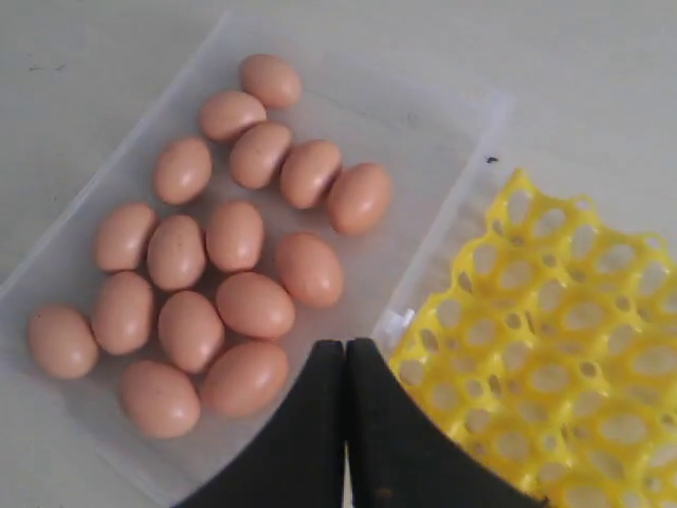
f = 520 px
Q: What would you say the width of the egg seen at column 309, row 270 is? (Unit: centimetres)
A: 4.2
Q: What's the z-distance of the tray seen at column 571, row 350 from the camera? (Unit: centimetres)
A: 32.7
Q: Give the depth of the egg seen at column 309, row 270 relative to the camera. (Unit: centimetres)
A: 34.8
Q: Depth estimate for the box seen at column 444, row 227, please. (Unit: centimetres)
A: 40.4
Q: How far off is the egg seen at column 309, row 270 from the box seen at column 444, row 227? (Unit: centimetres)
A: 12.0
